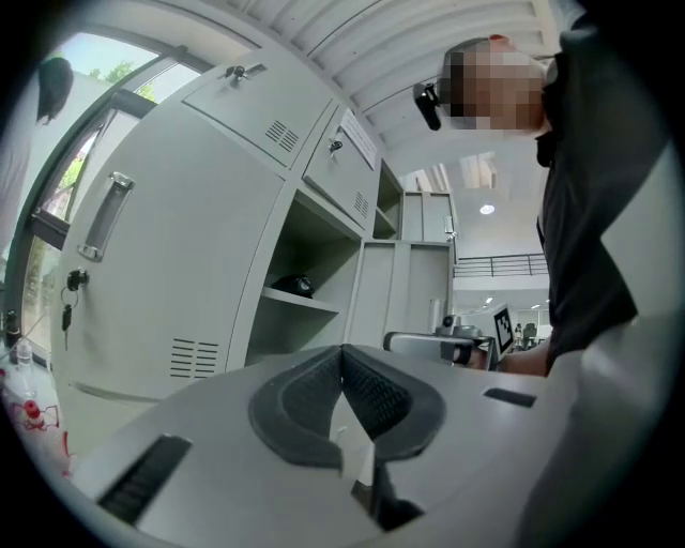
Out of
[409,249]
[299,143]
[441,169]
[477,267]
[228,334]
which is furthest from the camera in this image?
[477,267]

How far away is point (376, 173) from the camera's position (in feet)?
1.858

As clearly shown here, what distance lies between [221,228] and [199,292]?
0.322 ft

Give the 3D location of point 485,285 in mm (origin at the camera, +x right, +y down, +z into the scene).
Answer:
(4967, 444, 4470)

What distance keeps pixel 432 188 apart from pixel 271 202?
5188mm

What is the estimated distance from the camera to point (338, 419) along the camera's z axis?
0.360m

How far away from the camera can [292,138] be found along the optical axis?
299 mm

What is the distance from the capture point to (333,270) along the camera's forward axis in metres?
0.551

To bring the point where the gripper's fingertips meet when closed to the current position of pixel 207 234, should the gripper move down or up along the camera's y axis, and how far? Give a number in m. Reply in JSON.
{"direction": "up", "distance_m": 0.107}

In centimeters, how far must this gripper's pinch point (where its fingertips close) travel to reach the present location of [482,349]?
18.8

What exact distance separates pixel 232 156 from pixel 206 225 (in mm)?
129

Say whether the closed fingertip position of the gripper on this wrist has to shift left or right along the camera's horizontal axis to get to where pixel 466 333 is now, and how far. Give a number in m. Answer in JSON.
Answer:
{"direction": "right", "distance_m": 0.166}

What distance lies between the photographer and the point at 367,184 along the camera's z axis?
1.672ft

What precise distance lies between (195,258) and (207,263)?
18 mm

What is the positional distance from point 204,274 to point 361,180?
1.611 ft

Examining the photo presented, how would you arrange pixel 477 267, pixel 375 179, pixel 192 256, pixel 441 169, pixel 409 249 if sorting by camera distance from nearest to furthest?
pixel 192 256
pixel 409 249
pixel 375 179
pixel 441 169
pixel 477 267

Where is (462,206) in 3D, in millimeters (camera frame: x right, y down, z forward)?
(4067, -2221, 4425)

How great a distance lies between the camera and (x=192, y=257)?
173mm

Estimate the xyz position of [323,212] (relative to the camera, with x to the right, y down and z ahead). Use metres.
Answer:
(-0.042, -0.147, 0.380)

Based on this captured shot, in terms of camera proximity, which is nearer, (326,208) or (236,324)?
(236,324)

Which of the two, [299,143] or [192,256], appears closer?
[192,256]

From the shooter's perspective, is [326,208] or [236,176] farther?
[326,208]

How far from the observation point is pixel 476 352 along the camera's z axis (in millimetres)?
154

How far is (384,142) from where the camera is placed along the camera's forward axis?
4.792 ft

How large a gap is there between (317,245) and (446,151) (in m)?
1.572

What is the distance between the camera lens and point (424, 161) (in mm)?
1309

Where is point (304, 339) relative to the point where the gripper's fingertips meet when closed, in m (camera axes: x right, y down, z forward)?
(-0.137, 0.185, 0.427)
